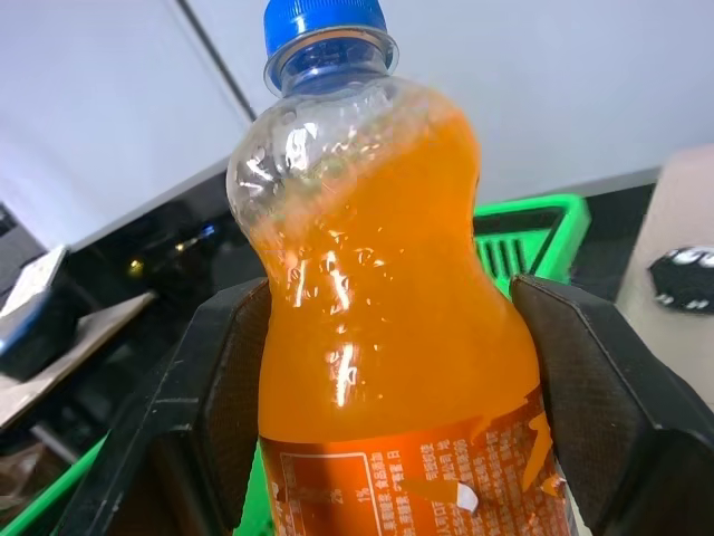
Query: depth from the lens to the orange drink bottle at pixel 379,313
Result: 81mm
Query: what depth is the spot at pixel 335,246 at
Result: 85mm
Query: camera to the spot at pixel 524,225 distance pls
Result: 344mm
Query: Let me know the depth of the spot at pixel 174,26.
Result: 939mm
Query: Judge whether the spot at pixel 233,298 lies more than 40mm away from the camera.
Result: Yep
